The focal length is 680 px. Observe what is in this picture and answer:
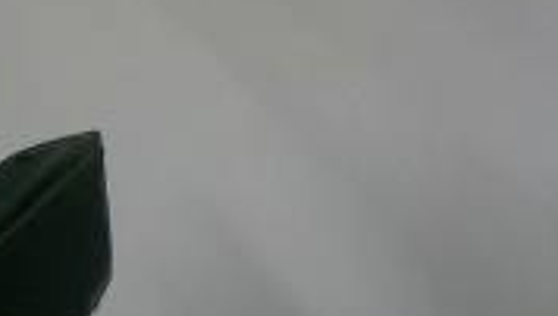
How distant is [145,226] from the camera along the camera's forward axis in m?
0.171

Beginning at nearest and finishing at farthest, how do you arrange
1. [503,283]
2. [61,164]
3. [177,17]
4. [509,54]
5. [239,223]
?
[61,164]
[503,283]
[239,223]
[509,54]
[177,17]

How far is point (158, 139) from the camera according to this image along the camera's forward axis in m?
0.189

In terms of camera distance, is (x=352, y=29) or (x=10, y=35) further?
(x=10, y=35)

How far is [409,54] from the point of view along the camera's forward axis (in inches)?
7.76

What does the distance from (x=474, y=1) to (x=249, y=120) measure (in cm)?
8.2

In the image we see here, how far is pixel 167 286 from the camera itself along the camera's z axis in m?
0.159

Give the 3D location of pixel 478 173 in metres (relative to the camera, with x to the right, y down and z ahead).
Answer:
(0.050, 0.004, 0.166)

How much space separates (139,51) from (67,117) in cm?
3.1

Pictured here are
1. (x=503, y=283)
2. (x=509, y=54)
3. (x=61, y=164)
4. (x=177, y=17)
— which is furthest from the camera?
(x=177, y=17)

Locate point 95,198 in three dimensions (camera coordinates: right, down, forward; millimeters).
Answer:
(-23, 5, 90)

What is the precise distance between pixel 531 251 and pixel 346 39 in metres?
0.088

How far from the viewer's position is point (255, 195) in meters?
0.172

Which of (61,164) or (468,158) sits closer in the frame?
(61,164)

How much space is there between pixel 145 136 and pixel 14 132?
39 millimetres

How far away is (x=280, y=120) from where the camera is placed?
0.188 m

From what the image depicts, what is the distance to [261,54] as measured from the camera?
0.675ft

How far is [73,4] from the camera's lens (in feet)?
0.770

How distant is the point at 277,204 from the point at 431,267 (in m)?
0.041

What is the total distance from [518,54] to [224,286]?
0.106 meters

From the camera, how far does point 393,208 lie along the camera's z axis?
16.4 centimetres

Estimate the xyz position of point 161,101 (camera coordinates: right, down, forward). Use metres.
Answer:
(-0.033, -0.016, 0.199)
